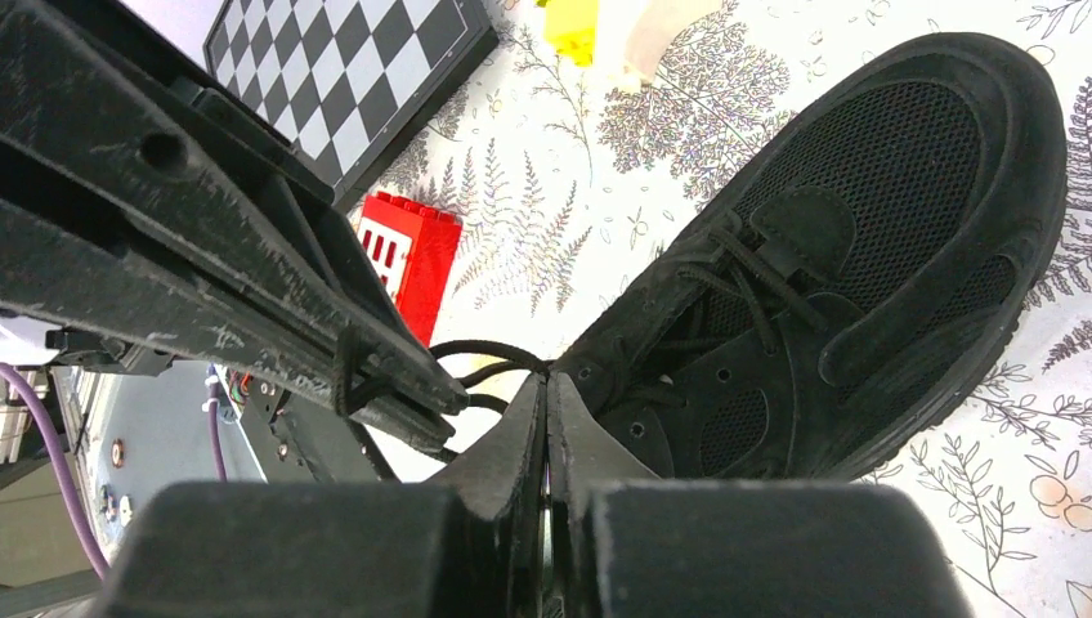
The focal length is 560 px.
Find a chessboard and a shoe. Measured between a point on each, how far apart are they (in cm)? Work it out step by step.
Chessboard: at (347, 70), depth ≈ 40.7 cm
Shoe: at (809, 328), depth ≈ 15.9 cm
Offset in the image plane ≈ 29.0 cm
Depth offset = 40.7 - 15.9 = 24.8 cm
Straight-line distance = sqrt(offset in the image plane^2 + depth offset^2) = sqrt(29.0^2 + 24.8^2) = 38.2 cm
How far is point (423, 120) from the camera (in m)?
0.373
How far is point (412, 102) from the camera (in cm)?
35.8
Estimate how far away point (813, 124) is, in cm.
17.2
